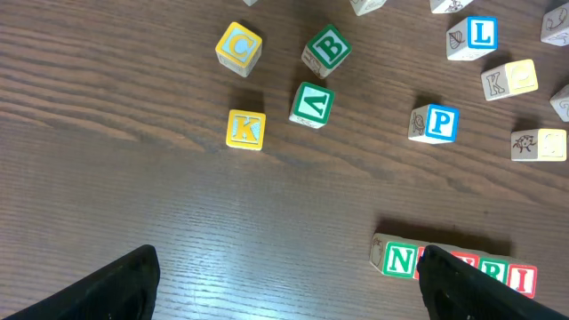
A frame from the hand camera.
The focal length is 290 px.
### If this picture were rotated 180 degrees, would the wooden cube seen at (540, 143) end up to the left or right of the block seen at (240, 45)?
left

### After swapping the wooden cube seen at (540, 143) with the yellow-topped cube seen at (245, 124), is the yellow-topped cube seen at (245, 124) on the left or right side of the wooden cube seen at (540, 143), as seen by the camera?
right

